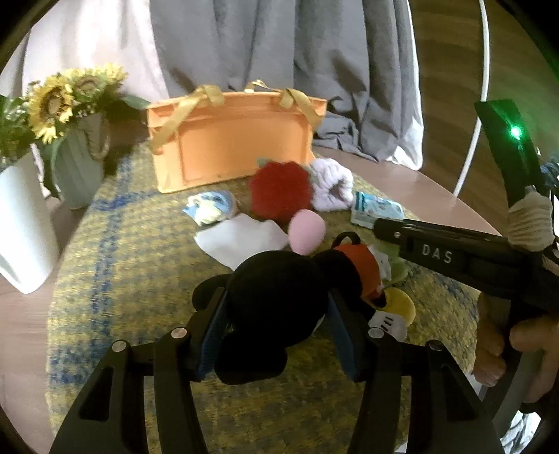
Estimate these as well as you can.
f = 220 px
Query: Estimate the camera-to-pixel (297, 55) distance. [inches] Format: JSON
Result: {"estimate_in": 17.3}
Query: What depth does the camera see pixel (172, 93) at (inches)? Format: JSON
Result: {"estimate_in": 16.6}
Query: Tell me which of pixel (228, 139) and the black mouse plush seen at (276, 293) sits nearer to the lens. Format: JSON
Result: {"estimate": "black mouse plush seen at (276, 293)"}
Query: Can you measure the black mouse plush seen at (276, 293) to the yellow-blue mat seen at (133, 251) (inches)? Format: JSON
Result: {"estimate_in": 7.5}
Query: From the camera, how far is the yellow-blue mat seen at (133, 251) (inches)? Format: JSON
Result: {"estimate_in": 8.0}
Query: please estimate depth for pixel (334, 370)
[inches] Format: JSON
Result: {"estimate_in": 5.1}
